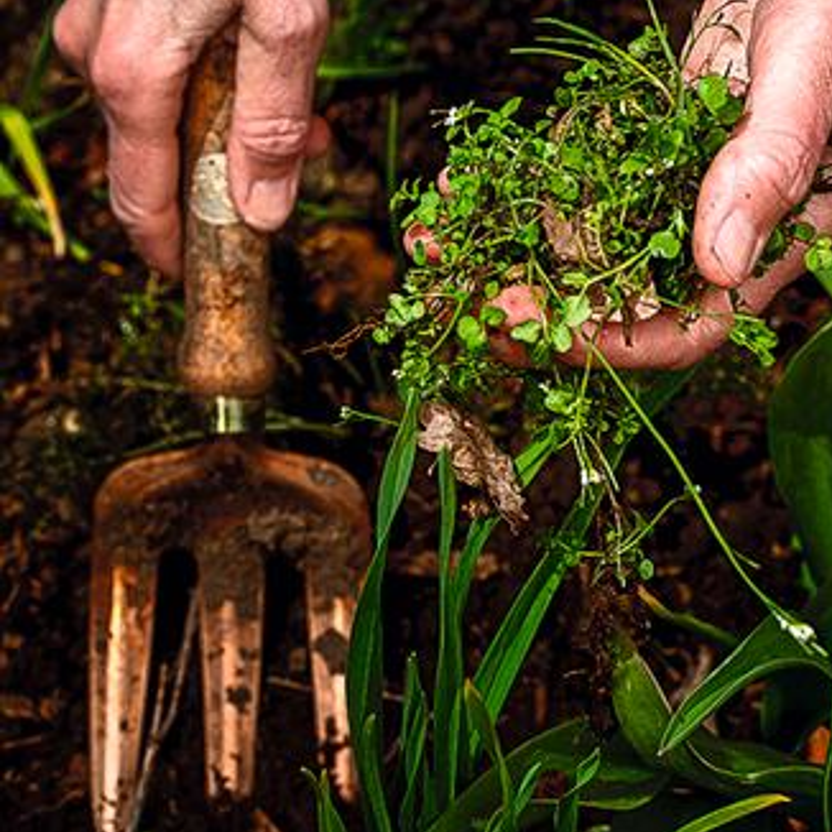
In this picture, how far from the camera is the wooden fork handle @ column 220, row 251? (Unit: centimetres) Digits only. 99.8
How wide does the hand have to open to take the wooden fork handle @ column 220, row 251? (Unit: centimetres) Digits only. 2.6
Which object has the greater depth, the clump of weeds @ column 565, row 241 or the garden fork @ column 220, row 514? garden fork
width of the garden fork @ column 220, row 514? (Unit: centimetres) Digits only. 8.6
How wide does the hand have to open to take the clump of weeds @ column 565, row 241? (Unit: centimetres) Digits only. 10.7
